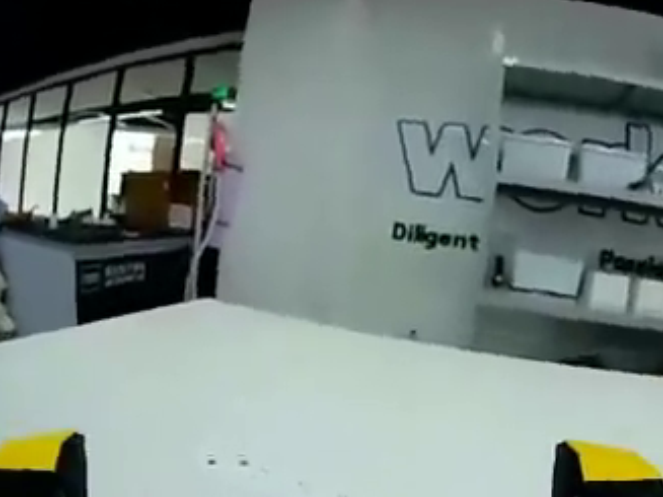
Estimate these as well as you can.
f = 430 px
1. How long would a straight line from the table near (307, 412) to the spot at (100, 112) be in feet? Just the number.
15.5
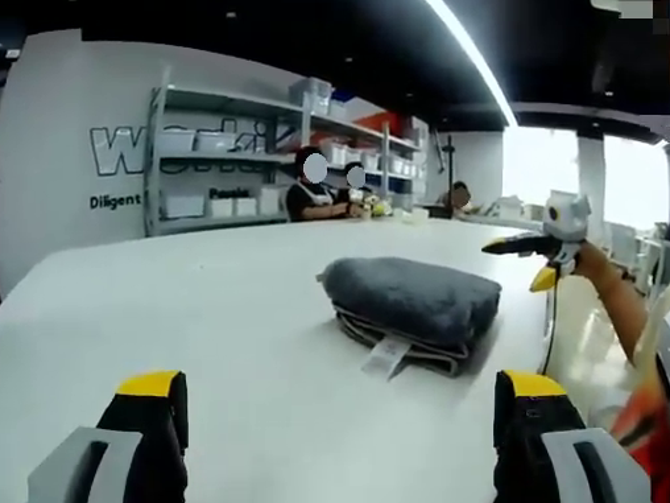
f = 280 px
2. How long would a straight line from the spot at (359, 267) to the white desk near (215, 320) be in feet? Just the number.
0.6
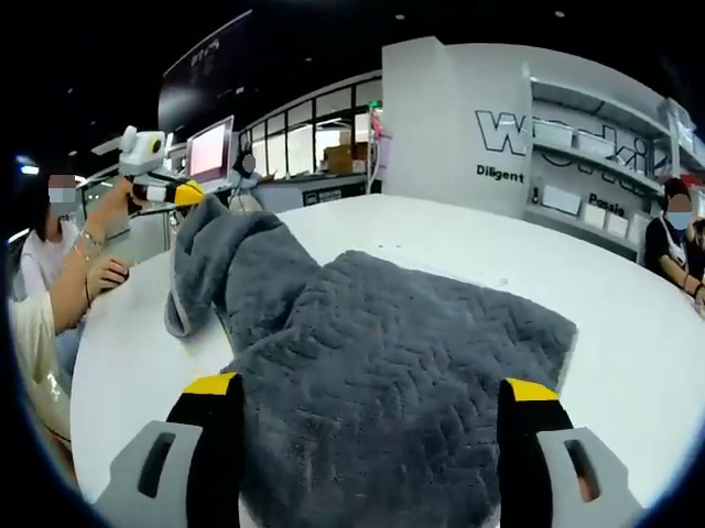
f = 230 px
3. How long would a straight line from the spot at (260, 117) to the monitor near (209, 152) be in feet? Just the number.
18.8
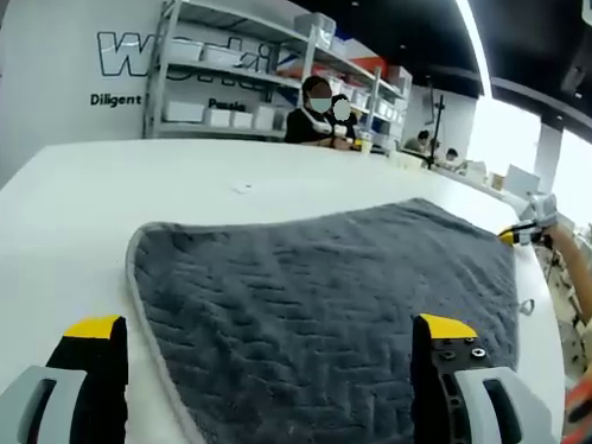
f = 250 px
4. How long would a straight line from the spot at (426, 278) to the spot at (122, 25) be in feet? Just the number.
9.1
